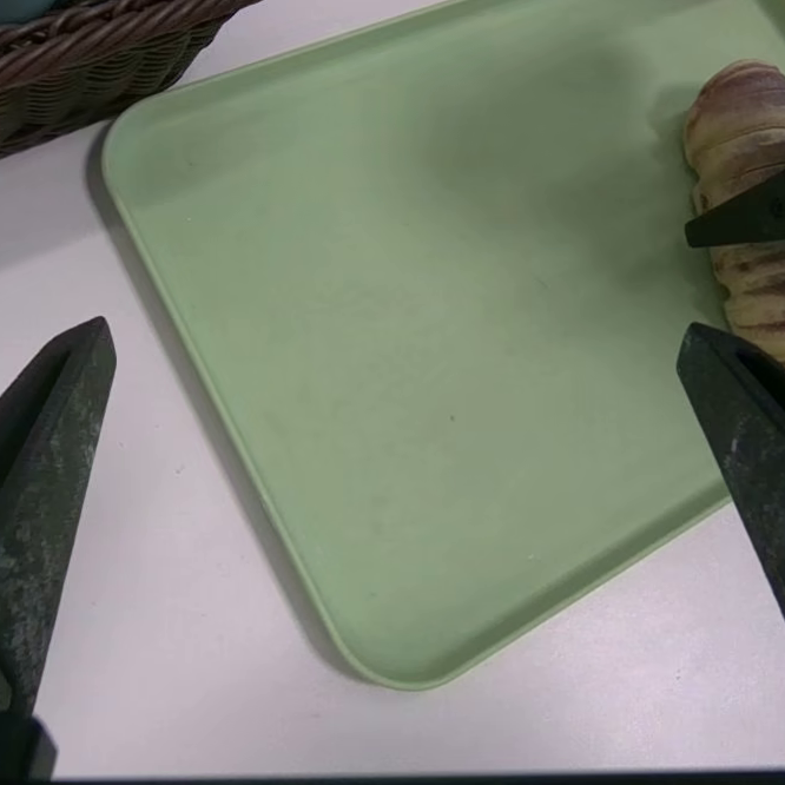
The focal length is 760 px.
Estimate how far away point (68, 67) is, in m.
0.25
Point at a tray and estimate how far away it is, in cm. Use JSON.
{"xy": [403, 196], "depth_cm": 34.8}
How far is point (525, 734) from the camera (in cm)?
29.0
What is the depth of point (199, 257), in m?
0.32
